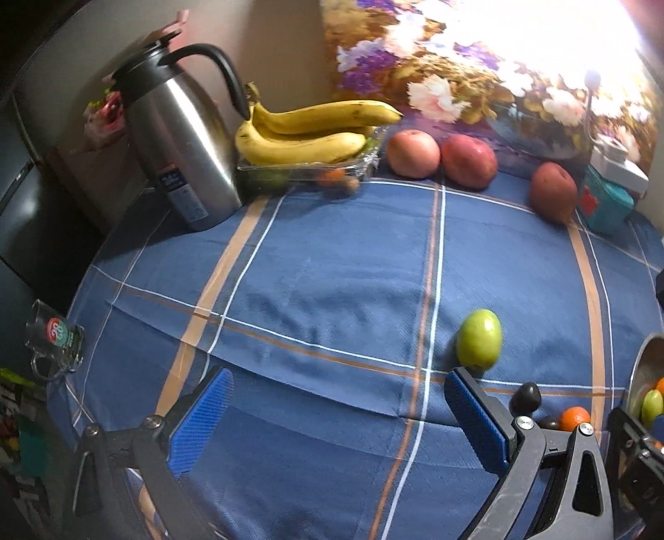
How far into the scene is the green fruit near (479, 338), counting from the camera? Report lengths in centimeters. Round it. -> 17
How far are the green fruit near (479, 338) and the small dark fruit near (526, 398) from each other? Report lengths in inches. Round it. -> 3
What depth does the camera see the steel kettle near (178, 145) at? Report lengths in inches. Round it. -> 8
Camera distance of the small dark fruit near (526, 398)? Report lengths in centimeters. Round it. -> 15
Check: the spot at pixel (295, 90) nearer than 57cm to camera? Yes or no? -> Yes
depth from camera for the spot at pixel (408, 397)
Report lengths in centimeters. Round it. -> 18
